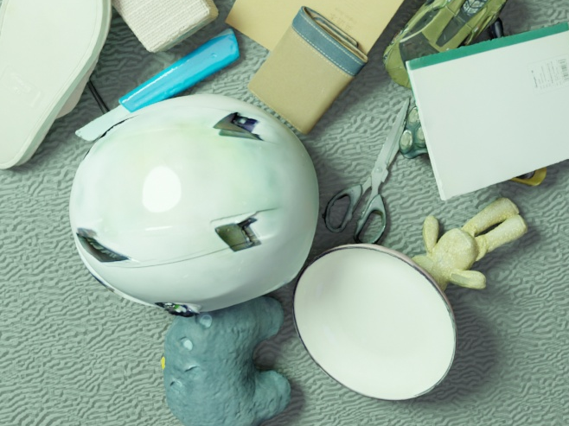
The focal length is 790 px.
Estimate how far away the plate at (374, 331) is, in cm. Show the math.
Edges: (294, 320), (455, 320)
Real span across the view ≈ 17.7 cm
Span in pixels = 455 - 294 = 161 px
Distance = focal length × real span / span in pixels = 790 × 17.7 / 161 = 86.9 cm
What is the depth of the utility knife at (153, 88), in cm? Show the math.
Edges: (83, 140), (237, 41)
Real span across the view ≈ 19.9 cm
Span in pixels = √((237 - 83)² + (140 - 41)²) = 183 px
Distance = focal length × real span / span in pixels = 790 × 19.9 / 183 = 85.9 cm
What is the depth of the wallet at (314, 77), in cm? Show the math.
Edges: (338, 27), (273, 111)
Real span across the view ≈ 11.3 cm
Span in pixels = √((338 - 273)² + (111 - 27)²) = 106 px
Distance = focal length × real span / span in pixels = 790 × 11.3 / 106 = 84.2 cm
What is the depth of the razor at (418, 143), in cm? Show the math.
Edges: (405, 114), (541, 183)
Real span across the view ≈ 16.8 cm
Span in pixels = √((541 - 405)² + (183 - 114)²) = 153 px
Distance = focal length × real span / span in pixels = 790 × 16.8 / 153 = 86.7 cm
